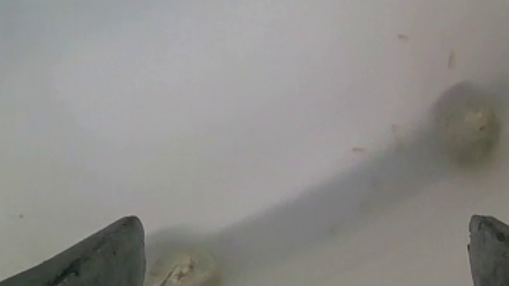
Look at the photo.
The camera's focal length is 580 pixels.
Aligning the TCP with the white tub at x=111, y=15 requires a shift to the left.
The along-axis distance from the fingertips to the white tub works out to 0.135 m.
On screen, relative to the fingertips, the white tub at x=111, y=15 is higher.
